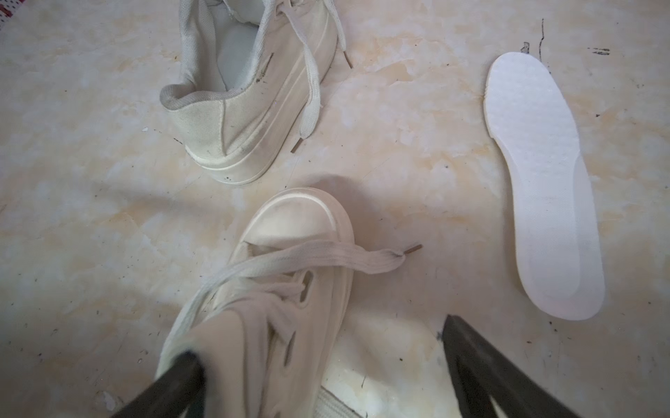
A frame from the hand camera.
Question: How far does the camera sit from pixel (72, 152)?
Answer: 27.3 cm

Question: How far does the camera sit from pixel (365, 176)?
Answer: 23.3 cm

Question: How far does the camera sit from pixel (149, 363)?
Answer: 19.7 cm

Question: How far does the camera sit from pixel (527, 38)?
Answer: 26.8 cm

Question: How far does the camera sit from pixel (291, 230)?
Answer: 16.9 cm

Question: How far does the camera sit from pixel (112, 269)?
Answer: 22.5 cm

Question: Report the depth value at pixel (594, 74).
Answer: 24.6 cm

